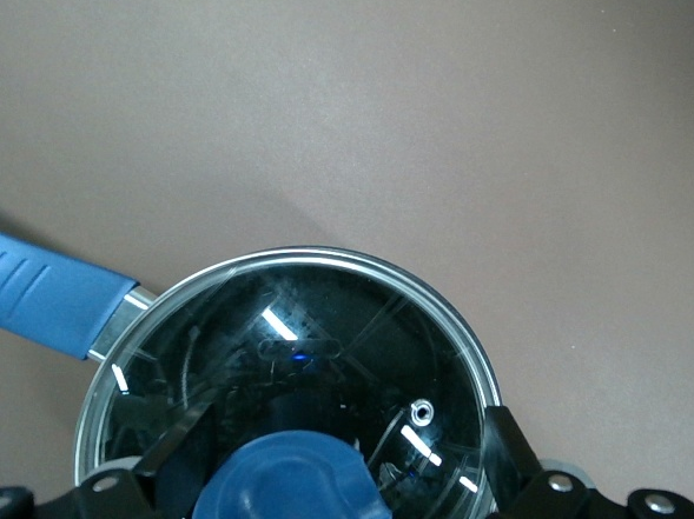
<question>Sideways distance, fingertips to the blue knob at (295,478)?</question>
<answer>0.015 meters to the left</answer>
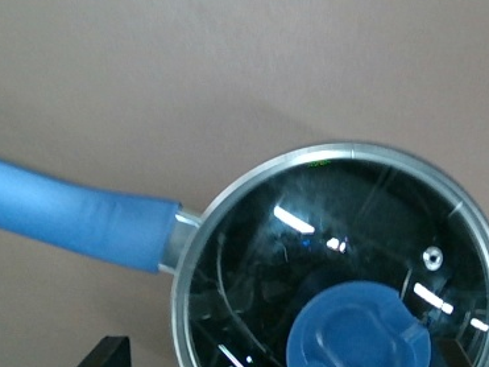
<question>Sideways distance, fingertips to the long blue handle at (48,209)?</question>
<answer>0.115 meters to the left</answer>
